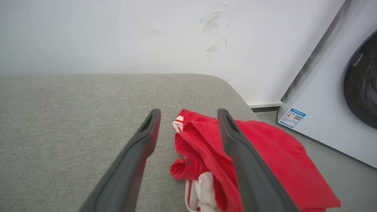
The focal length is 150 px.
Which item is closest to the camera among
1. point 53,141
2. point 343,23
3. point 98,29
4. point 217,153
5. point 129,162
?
point 129,162

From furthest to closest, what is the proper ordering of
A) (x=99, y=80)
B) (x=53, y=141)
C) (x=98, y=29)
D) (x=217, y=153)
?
(x=98, y=29) → (x=99, y=80) → (x=53, y=141) → (x=217, y=153)

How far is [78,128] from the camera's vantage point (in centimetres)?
20.5

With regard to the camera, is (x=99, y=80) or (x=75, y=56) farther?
(x=75, y=56)

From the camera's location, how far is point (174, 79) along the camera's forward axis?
36.6 cm

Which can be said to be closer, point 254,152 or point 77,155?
point 254,152

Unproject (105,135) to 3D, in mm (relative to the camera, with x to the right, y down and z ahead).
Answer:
(-118, 45, 204)

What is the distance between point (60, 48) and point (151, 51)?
0.881ft

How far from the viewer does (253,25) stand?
0.507 metres

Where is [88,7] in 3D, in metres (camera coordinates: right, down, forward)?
(-0.270, -0.263, 0.376)

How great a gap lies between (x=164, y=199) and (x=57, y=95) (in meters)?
0.264

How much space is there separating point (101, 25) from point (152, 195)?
0.465 metres

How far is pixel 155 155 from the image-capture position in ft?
0.638

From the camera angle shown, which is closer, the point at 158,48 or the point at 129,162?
the point at 129,162

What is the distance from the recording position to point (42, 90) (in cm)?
26.2

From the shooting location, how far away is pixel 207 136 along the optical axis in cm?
17.5

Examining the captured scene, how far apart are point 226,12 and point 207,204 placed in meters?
0.521

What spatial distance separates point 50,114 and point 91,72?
31.9cm

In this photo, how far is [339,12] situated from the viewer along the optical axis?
1.686 feet

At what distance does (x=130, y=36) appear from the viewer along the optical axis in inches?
17.48

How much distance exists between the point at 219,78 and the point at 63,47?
1.574 ft

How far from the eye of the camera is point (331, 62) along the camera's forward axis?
0.530 m

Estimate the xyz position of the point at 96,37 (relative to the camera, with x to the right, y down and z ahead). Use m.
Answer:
(-0.276, -0.202, 0.425)
